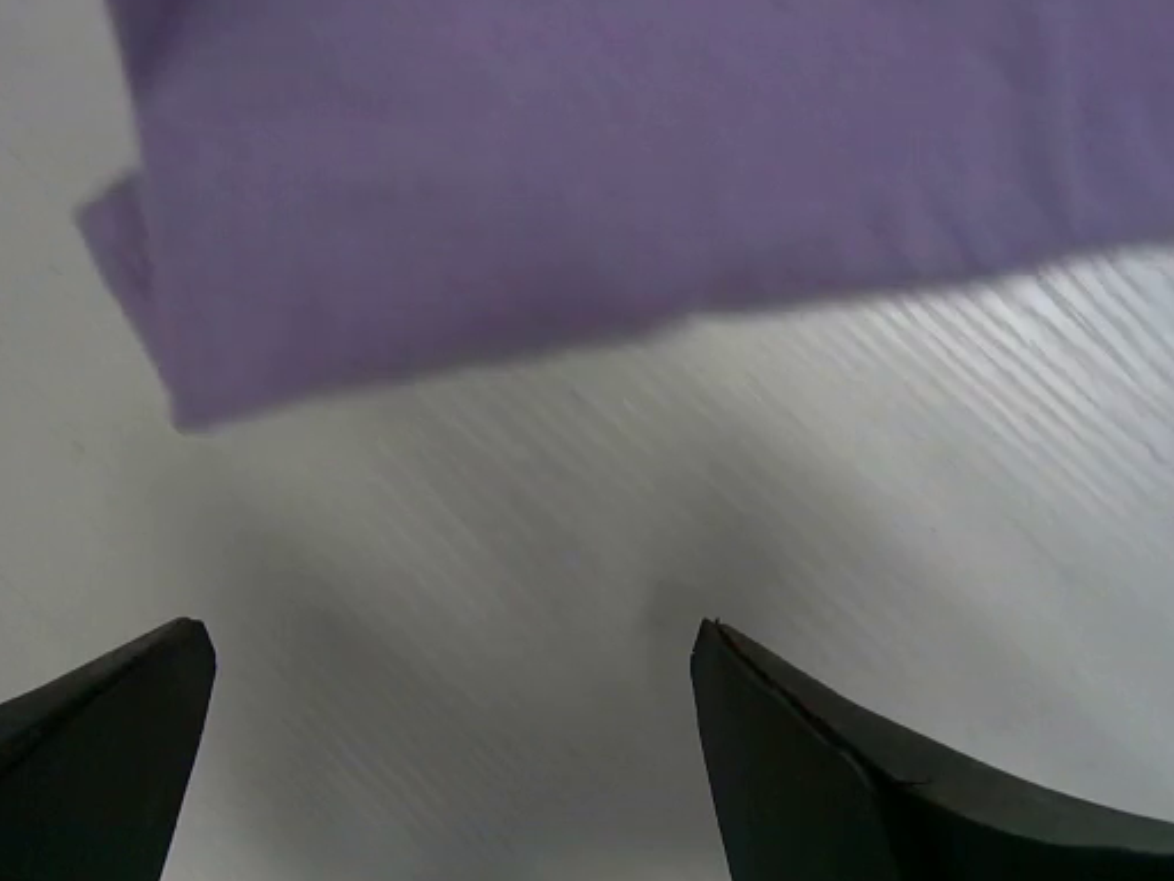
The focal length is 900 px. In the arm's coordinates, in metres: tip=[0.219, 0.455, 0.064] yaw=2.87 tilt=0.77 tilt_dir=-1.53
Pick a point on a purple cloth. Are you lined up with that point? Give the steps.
Purple cloth: at (404, 177)
Going straight down, the gripper lands at: (521, 591)
Offset right in the picture ≈ -0.023 m
Offset up in the picture ≈ 0.084 m
Picture right, in the arm's axes = (cos(yaw), sin(yaw)) = (cos(2.87), sin(2.87)) = (-0.963, 0.268)
Picture up, in the arm's axes = (-sin(yaw), cos(yaw)) = (-0.268, -0.963)
Move = offset right × picture right + offset up × picture up = -0.023 × (-0.963, 0.268) + 0.084 × (-0.268, -0.963) = (0.000, -0.087) m
Target = tip + move = (0.219, 0.455) + (0.000, -0.087) = (0.219, 0.368) m
Length of the move = √(0.000² + (-0.087)²) = 0.087 m
Lined up (within 0.02 m)? 0.087 ≥ 0.02, so no
